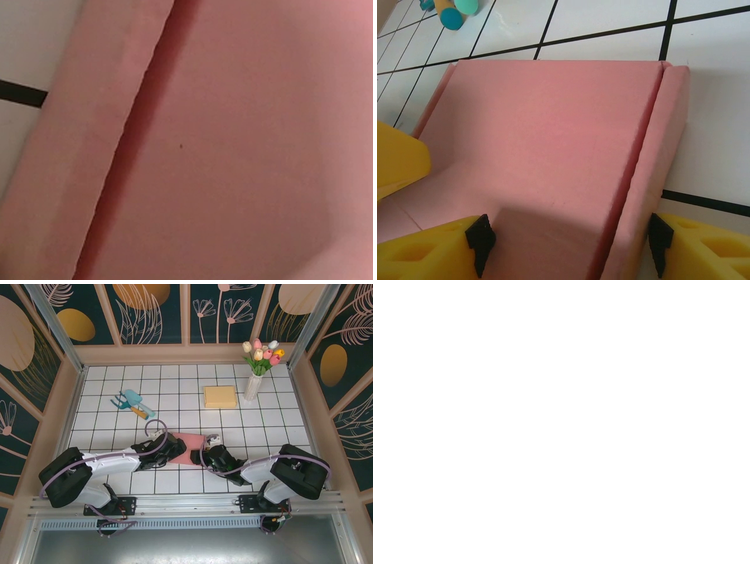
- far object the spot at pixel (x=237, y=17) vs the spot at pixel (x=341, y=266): spot at pixel (x=341, y=266)
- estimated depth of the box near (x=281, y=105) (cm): 9.5
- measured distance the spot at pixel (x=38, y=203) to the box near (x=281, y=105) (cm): 4.7
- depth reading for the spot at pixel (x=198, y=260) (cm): 9.2
